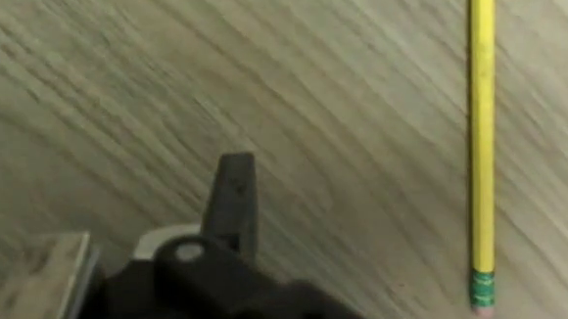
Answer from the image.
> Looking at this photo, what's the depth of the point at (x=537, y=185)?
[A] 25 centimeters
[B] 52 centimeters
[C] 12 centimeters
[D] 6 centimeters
A
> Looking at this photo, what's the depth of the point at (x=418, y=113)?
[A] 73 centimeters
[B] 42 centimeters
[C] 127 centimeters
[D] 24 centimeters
D
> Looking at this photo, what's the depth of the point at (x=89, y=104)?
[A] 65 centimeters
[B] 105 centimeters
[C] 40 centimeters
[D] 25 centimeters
D
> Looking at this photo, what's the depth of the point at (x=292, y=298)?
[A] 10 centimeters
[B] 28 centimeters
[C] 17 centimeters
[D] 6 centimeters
A
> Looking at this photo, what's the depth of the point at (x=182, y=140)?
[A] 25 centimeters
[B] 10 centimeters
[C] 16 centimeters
A
